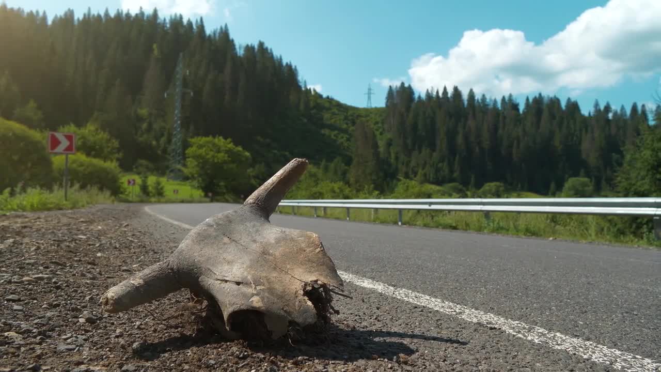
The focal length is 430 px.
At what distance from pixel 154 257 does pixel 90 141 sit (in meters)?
59.3

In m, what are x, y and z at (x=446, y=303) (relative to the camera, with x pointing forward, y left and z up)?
(2.71, -0.73, -0.74)

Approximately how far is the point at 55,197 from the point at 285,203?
10461 millimetres

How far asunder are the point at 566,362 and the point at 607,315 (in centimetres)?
102

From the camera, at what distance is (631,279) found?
3744mm

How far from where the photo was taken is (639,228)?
29.5 ft

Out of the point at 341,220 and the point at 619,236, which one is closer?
the point at 619,236

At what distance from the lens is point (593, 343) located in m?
2.00

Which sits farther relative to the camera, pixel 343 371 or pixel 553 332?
pixel 553 332

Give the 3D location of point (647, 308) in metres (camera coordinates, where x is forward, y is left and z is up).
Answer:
(2.73, -2.00, -0.77)

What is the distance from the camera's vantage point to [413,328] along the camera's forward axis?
2.17m

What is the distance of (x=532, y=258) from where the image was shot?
503 centimetres

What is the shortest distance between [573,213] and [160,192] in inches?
2180

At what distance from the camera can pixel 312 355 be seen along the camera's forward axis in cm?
168

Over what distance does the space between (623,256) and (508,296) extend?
3.56 meters

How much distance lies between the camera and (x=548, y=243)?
7.11m

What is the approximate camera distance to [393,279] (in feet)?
11.7

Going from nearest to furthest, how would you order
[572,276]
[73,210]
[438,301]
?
[438,301]
[572,276]
[73,210]

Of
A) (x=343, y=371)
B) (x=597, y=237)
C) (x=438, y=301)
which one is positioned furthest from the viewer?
(x=597, y=237)

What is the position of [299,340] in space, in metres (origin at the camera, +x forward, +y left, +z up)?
(1.77, 0.13, -0.63)

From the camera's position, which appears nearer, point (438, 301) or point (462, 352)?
point (462, 352)

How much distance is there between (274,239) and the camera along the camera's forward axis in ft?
6.16

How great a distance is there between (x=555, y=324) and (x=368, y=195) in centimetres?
2230
